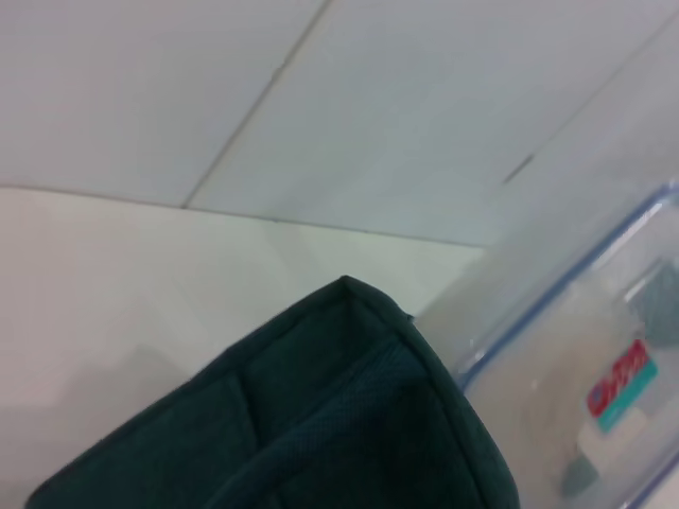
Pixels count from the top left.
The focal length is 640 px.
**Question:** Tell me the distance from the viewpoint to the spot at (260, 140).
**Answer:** 0.478 m

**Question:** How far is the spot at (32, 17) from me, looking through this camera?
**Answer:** 0.322 m

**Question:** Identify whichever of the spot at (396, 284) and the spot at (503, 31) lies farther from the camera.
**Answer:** the spot at (396, 284)

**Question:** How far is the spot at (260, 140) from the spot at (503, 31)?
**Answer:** 0.211 m

